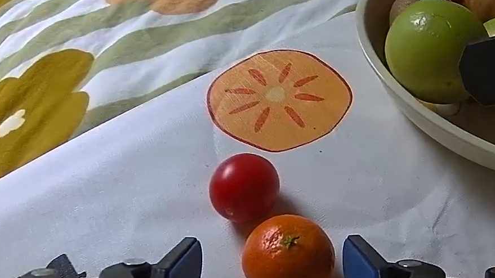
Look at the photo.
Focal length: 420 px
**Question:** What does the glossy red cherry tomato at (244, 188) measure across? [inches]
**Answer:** 1.2 inches.

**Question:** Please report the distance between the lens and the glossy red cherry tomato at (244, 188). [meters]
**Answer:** 0.182 meters.

